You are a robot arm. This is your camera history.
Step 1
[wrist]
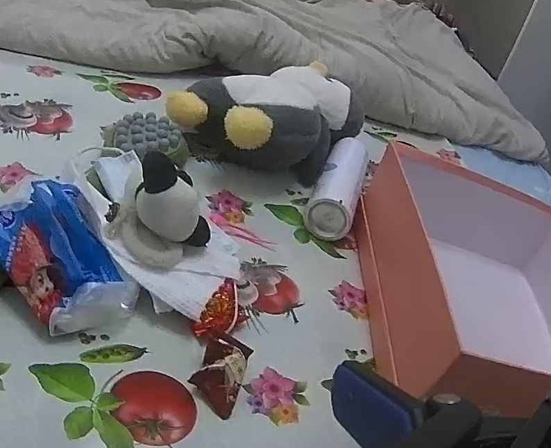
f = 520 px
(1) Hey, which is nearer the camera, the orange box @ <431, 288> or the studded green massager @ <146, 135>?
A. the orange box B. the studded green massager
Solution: A. the orange box
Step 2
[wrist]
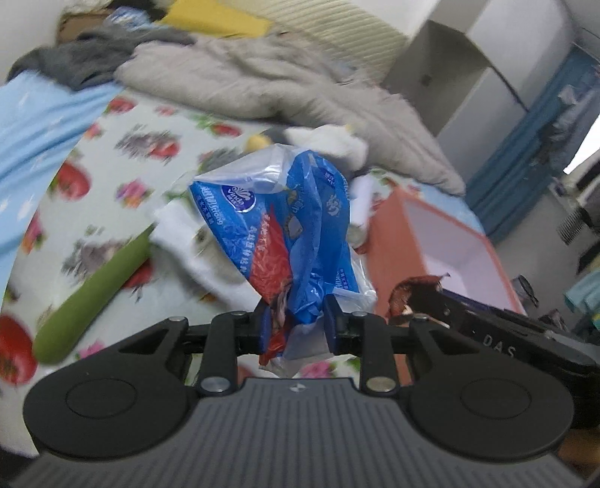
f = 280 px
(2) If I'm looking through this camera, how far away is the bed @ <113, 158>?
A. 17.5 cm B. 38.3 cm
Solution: B. 38.3 cm
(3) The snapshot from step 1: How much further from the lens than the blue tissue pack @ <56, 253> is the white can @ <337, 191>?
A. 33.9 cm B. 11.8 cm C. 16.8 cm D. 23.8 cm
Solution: D. 23.8 cm
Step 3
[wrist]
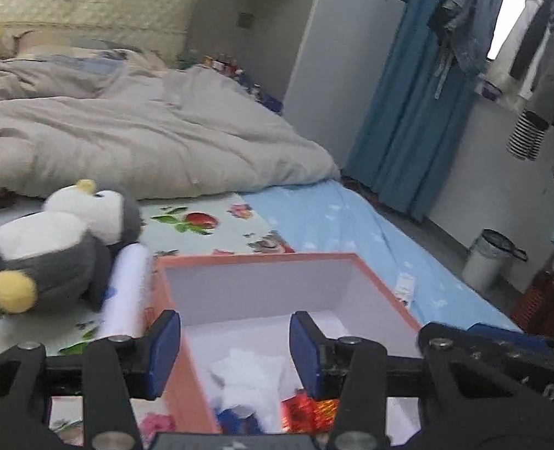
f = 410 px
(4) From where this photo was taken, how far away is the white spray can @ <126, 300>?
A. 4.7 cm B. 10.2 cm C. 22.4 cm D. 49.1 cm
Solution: D. 49.1 cm
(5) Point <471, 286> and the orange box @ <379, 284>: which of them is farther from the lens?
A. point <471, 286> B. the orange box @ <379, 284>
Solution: A. point <471, 286>
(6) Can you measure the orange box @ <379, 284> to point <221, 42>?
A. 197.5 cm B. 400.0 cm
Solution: A. 197.5 cm
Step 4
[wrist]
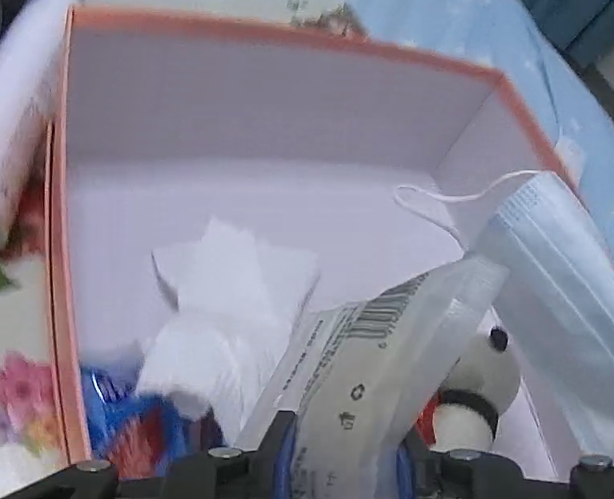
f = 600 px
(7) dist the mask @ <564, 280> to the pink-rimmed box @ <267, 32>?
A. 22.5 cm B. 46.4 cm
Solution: A. 22.5 cm
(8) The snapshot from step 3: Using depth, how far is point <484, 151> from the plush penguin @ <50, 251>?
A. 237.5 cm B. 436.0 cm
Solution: A. 237.5 cm
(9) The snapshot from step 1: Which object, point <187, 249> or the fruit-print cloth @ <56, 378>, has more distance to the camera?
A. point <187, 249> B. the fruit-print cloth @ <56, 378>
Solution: A. point <187, 249>
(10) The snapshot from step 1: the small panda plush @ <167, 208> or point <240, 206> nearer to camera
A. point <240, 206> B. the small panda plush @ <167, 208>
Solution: B. the small panda plush @ <167, 208>
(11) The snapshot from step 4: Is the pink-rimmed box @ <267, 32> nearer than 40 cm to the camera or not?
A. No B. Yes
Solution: B. Yes
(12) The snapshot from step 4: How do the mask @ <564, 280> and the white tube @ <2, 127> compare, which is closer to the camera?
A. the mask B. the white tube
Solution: A. the mask
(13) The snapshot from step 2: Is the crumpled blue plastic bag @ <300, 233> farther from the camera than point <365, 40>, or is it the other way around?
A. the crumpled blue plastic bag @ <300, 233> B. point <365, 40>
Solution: B. point <365, 40>
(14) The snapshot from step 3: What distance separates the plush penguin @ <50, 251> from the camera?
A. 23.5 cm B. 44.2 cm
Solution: B. 44.2 cm
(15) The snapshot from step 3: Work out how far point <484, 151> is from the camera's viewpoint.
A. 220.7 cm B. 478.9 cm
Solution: A. 220.7 cm
